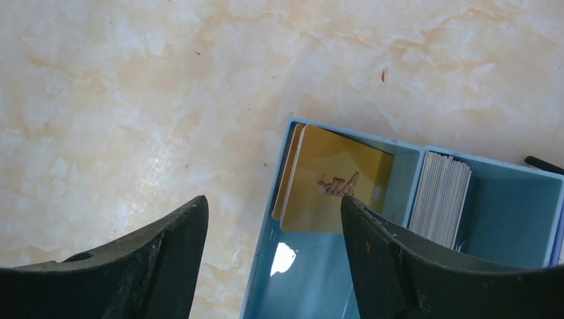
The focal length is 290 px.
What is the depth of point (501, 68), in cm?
22.0
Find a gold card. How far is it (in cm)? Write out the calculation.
Pixel: (339, 169)
Endpoints: (326, 232), (349, 139)
Size in the image = √((349 − 326)² + (232 − 139)²) = 96 px
Actual size ≈ 5.3 cm
Depth = focal length × actual size ÷ size in the image = 290 × 5.3 ÷ 96 = 16.0 cm
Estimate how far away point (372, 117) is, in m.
0.22
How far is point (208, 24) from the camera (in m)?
0.23
